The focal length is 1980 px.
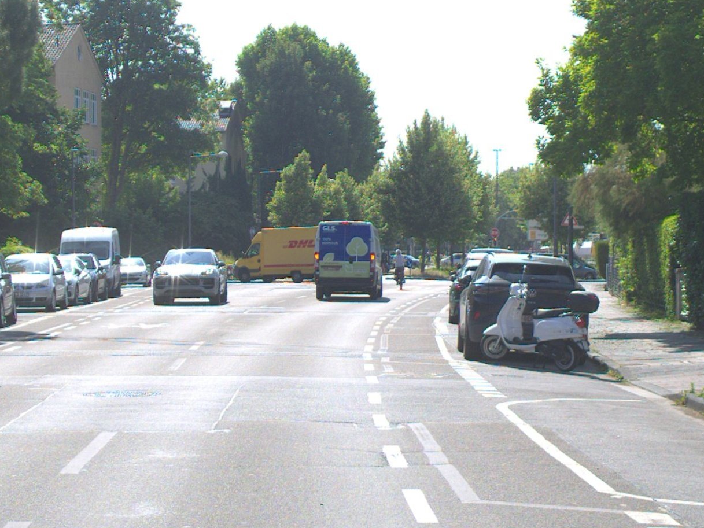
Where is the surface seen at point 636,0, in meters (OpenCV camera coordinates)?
(5.08, -4.67, 35.59)

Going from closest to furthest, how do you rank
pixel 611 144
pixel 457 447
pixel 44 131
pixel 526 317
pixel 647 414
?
pixel 457 447 < pixel 647 414 < pixel 526 317 < pixel 611 144 < pixel 44 131

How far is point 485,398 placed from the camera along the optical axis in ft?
68.7

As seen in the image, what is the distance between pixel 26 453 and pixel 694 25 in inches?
890

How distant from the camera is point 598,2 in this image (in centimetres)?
3750

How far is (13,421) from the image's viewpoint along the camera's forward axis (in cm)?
1712

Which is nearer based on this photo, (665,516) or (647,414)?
(665,516)

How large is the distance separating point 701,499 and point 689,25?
78.3ft

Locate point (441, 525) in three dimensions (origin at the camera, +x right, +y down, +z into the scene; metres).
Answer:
(0.50, 1.44, 10.96)

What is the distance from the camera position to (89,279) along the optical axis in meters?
58.6

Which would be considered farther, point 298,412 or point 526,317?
point 526,317

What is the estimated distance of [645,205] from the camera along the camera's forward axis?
47.8 metres

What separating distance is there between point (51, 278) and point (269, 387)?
31721 mm

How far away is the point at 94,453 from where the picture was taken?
1446 centimetres

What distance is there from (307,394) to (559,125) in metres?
21.2

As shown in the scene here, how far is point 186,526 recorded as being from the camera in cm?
1070

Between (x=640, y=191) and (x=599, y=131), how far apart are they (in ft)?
25.1

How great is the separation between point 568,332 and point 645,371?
120 cm

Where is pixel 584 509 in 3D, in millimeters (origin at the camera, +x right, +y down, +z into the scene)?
(1382, 1448, 11822)

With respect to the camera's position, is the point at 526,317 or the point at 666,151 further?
the point at 666,151

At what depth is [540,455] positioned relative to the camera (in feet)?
49.5

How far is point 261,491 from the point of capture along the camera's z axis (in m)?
12.3

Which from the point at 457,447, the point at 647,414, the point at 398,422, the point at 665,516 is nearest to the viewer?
the point at 665,516
